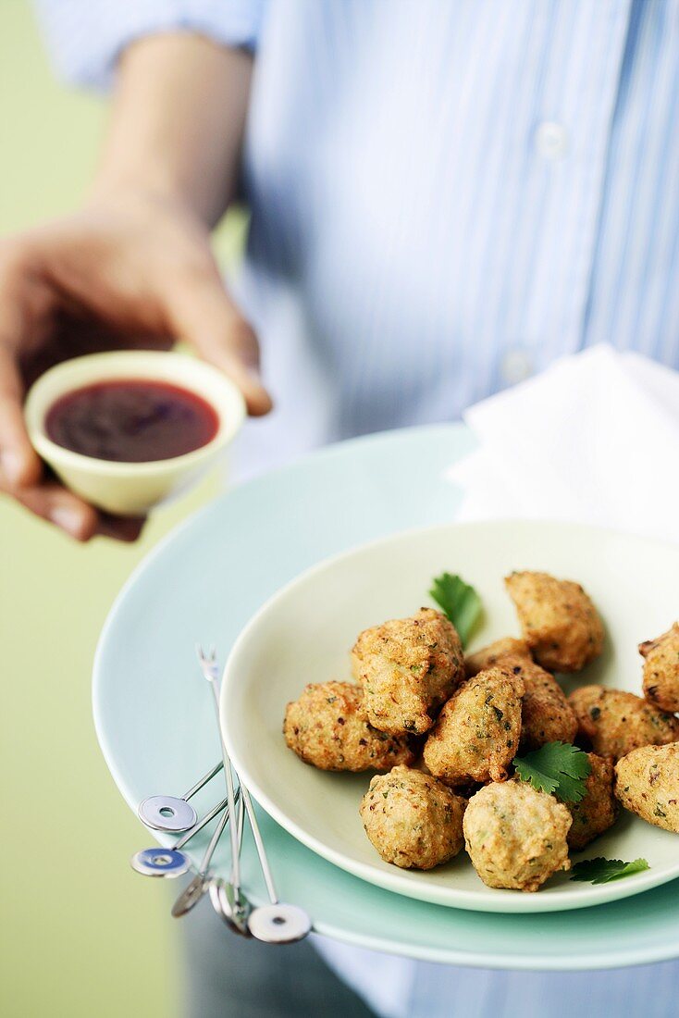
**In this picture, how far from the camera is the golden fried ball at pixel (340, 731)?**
Estimated at 47.5 cm.

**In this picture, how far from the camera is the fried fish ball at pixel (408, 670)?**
Estimated at 47.7 cm.

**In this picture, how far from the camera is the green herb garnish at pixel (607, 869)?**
Estimated at 45.1 cm.

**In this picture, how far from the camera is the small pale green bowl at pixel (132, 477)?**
Estimated at 58.1 cm.

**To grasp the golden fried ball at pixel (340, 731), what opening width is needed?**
2.8 cm, roughly.

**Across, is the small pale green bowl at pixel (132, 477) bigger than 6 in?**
no

